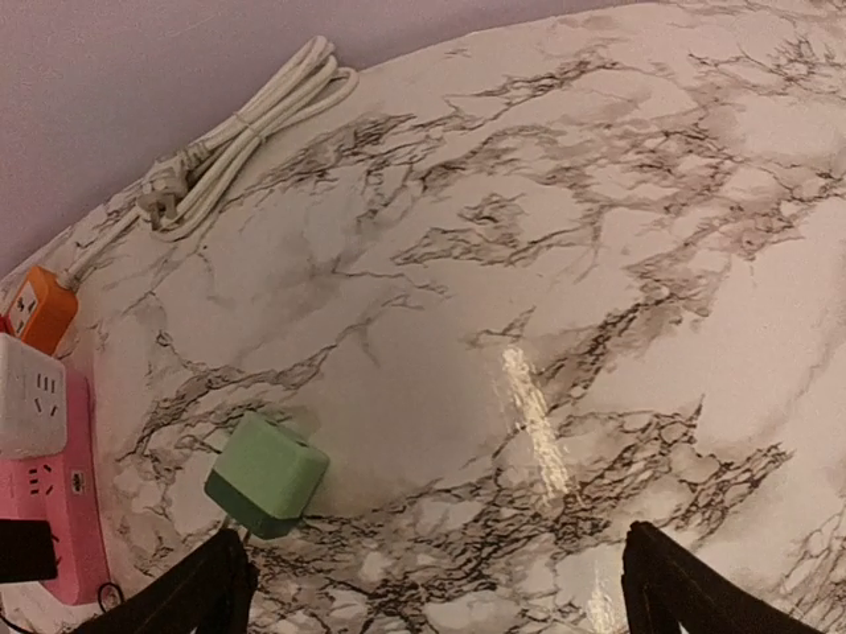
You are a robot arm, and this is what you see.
How far left or right, up or down, and forward or back must the fingertips move to reach the plug at (42,311)?
27.5 cm left; 0.0 cm up; 15.3 cm forward
